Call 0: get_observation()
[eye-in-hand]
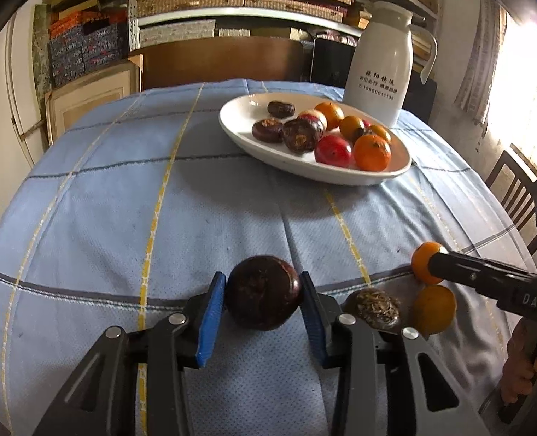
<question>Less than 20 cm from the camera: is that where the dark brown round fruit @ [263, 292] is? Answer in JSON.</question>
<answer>{"answer": true}</answer>
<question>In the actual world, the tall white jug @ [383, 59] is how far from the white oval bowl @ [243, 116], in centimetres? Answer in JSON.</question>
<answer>{"answer_cm": 31.8}</answer>
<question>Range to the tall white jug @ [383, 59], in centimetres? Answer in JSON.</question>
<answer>{"answer_cm": 30.4}</answer>
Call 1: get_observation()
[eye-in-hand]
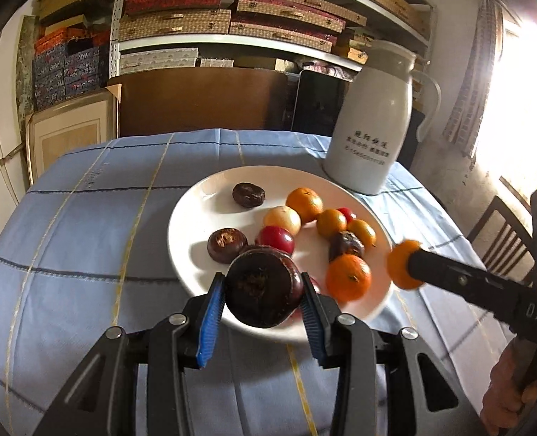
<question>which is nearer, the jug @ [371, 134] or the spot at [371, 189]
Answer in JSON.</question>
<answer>{"answer": "jug @ [371, 134]"}</answer>
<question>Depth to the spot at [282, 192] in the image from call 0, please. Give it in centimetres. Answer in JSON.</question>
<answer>{"answer_cm": 20.2}</answer>
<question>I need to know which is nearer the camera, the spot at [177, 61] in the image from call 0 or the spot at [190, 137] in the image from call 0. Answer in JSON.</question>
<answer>{"answer": "spot at [190, 137] in the image from call 0"}</answer>
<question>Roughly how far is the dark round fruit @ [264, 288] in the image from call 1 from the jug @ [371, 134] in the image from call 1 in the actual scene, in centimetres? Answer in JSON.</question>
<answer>{"answer_cm": 33.5}</answer>
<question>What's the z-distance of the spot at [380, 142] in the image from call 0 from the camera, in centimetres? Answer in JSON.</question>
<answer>{"answer_cm": 20.7}</answer>
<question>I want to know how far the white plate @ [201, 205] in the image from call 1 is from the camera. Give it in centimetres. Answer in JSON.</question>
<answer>{"answer_cm": 25.8}</answer>
